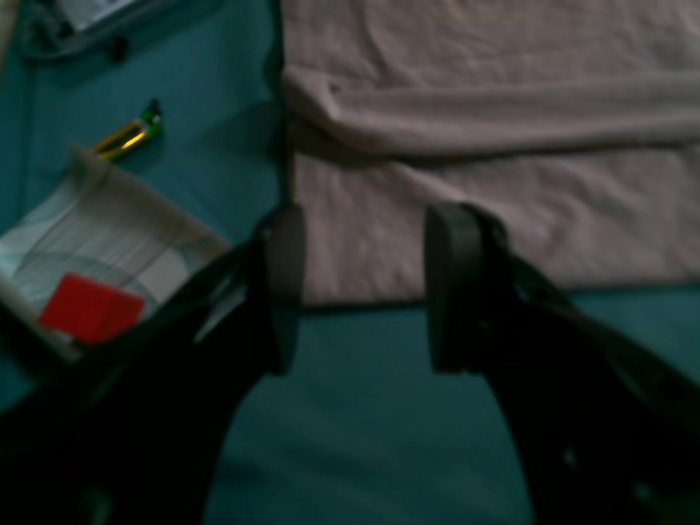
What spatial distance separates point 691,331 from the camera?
21.1 cm

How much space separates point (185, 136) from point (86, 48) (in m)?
0.106

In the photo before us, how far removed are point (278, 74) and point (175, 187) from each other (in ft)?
0.337

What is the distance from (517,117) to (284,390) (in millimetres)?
220

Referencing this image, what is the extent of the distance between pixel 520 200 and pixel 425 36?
0.134 metres

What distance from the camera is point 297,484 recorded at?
0.695 feet

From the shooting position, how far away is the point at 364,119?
10.09 inches

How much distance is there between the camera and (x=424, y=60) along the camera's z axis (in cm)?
26.7

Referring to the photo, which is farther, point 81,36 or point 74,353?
point 81,36

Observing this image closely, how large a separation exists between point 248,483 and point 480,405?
0.433ft

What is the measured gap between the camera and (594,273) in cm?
22.4

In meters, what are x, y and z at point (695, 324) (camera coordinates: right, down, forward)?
(0.199, 0.036, 0.212)

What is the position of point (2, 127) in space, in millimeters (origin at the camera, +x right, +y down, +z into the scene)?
(-235, -92, 283)

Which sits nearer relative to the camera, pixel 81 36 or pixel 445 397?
pixel 445 397

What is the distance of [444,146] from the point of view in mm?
249

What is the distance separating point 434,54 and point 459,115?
2.04 inches

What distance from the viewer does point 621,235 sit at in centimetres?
22.8

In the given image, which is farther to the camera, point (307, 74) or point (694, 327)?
point (307, 74)

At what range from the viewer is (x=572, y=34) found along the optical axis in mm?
263

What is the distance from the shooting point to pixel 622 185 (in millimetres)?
235

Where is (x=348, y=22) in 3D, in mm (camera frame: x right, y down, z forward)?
(-1, -169, 280)
